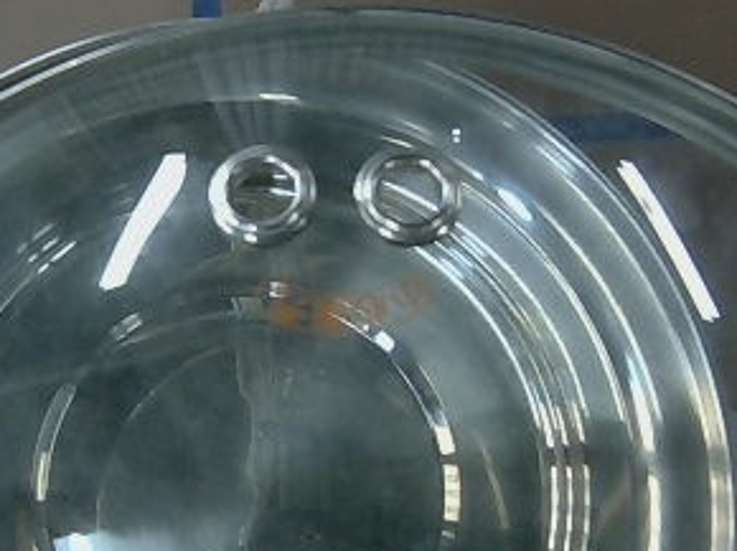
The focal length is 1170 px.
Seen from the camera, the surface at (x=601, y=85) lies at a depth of 20.1 centimeters.
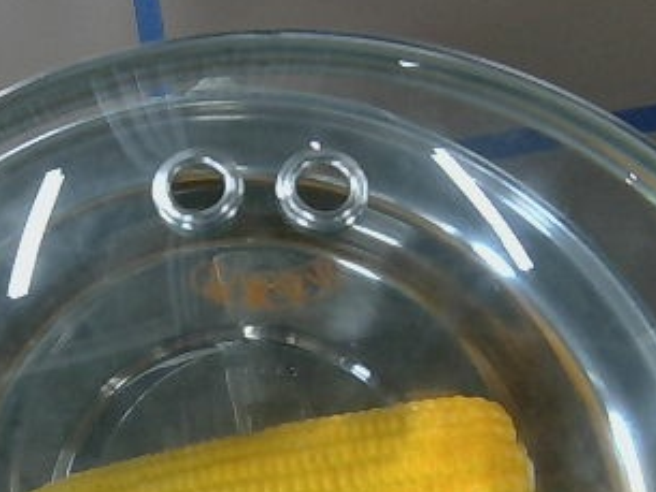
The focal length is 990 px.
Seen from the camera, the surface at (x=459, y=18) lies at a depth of 39.5 centimeters.
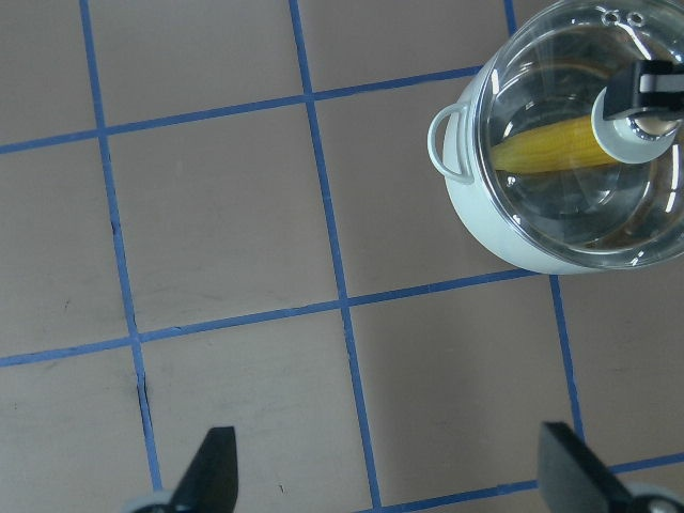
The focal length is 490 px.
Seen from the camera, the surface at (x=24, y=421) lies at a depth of 55.3 centimeters.
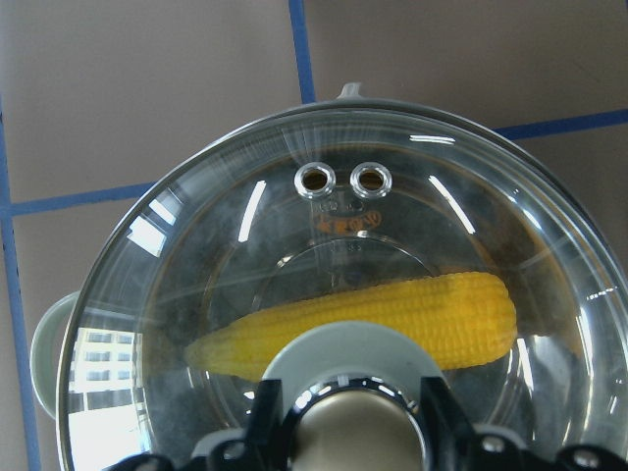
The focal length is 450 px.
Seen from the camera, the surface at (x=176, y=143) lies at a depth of 34.0 centimeters.
